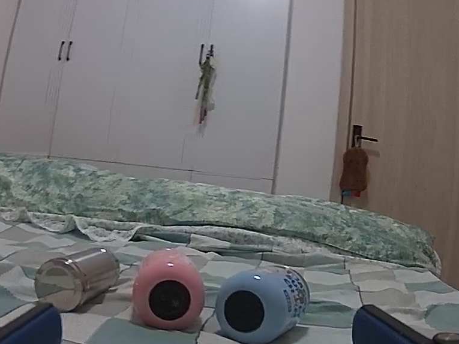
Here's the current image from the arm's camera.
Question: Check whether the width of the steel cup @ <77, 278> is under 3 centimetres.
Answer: No

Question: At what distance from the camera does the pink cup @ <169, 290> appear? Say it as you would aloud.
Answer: Forty-nine centimetres

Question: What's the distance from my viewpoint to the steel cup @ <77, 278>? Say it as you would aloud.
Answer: Fifty-one centimetres

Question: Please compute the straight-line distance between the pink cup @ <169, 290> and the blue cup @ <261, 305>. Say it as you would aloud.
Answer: Ten centimetres

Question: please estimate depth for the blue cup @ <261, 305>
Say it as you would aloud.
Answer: Forty-six centimetres

